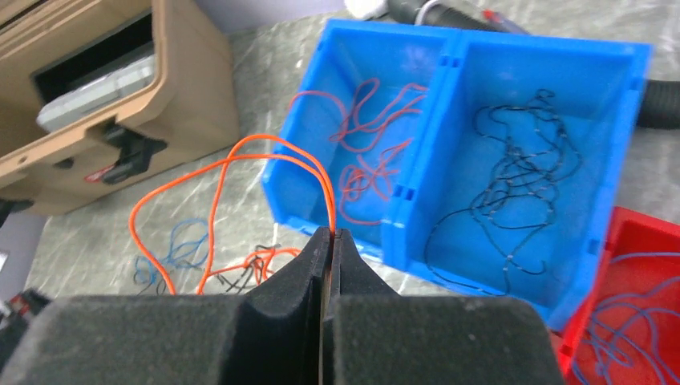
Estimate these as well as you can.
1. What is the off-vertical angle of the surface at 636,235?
11°
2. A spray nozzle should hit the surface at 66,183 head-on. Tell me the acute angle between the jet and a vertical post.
84°
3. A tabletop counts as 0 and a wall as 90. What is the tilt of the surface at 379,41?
87°
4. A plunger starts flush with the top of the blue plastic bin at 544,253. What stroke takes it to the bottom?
11 cm
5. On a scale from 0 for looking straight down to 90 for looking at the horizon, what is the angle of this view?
26°
